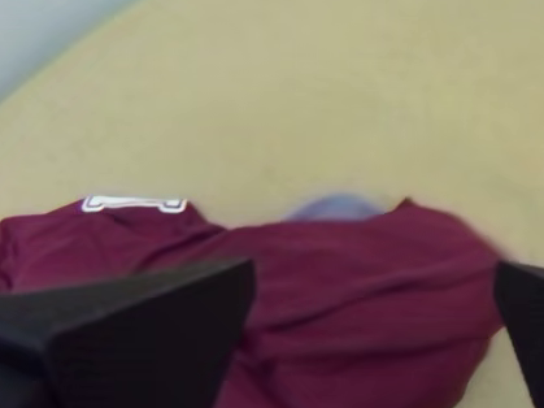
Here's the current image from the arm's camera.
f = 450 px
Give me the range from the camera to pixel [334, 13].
Around 475 mm.
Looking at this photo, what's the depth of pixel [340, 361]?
Around 264 mm.
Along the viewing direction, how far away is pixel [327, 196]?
Around 378 mm.
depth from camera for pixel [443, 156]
Around 382 mm.
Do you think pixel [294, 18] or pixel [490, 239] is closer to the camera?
Pixel [490, 239].
